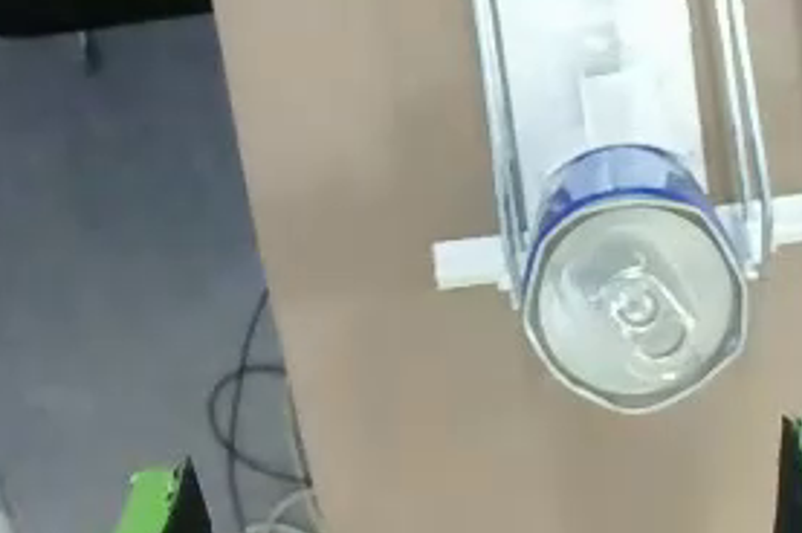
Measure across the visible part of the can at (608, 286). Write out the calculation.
Physical span: about 5.1 cm
Endpoints: (524, 329), (726, 228)
Span in the image = sqrt((726 - 524)^2 + (329 - 228)^2) = 226 px
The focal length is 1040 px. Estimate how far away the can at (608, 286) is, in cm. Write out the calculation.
Depth = focal length * physical span / span in the image = 1040 * 5.1 / 226 = 23.5 cm
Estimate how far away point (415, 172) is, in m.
0.376
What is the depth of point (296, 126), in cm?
37.8
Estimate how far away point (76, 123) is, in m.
1.346
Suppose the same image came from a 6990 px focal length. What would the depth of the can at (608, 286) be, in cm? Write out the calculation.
Depth = focal length * physical span / span in the image = 6990 * 5.1 / 226 = 157.7 cm
